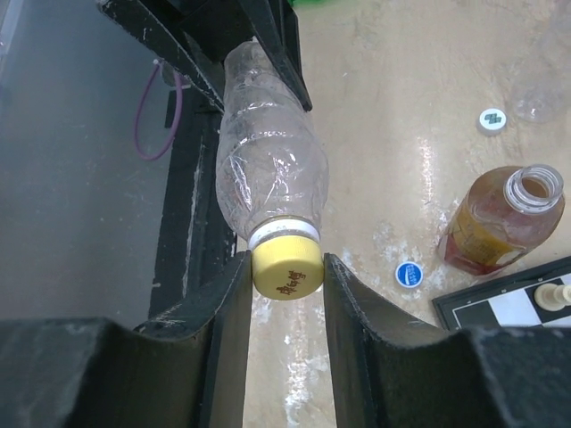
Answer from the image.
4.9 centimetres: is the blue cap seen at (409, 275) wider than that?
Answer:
No
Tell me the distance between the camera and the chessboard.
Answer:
34.6 centimetres.
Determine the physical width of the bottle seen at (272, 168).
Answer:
Best guess: 5.5 centimetres.
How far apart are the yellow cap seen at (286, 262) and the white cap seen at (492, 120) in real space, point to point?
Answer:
It comes to 38.6 centimetres.
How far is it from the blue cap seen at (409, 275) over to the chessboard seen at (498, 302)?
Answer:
I get 8.8 centimetres.
